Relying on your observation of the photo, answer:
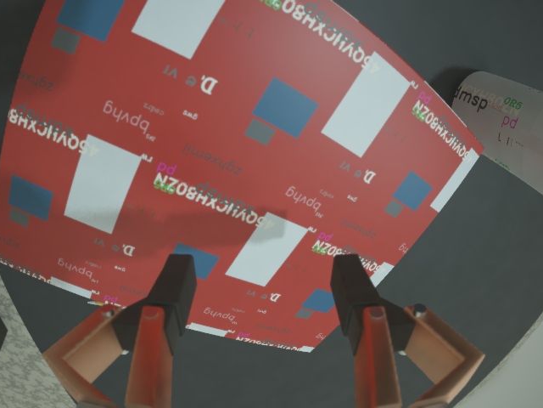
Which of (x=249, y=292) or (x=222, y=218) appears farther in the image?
(x=249, y=292)

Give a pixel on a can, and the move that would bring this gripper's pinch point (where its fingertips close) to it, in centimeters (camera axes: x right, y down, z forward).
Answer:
[535,136], offset (16.7, -6.8, 2.3)

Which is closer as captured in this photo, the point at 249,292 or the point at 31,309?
the point at 249,292

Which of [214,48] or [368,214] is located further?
[368,214]

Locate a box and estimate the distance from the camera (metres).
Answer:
(220, 157), 0.133 metres

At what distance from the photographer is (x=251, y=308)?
186mm

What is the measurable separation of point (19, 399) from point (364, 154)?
2.912 m

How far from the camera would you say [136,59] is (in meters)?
0.104

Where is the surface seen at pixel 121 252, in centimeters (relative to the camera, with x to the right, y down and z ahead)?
(-7.5, 2.5, 14.6)

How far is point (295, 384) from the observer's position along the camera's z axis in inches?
15.74

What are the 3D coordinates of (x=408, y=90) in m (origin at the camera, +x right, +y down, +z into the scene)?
(0.065, -0.053, 0.134)

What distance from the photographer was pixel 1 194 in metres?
0.114

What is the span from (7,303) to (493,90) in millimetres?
1816

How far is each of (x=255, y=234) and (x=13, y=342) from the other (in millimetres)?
1975

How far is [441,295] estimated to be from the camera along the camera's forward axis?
364 mm

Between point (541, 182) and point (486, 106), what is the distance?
67mm

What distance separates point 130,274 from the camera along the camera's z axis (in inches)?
6.08

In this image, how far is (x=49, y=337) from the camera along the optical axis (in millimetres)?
263

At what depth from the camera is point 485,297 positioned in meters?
0.413
